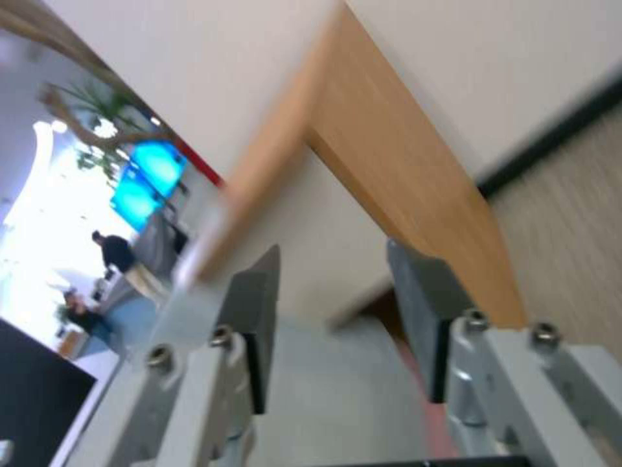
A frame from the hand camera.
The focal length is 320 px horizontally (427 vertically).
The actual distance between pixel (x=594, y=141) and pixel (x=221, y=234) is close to 651 mm.
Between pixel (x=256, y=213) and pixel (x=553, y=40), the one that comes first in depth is pixel (x=256, y=213).
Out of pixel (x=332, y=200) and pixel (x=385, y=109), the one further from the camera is pixel (x=385, y=109).
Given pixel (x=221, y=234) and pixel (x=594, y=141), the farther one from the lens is pixel (x=594, y=141).
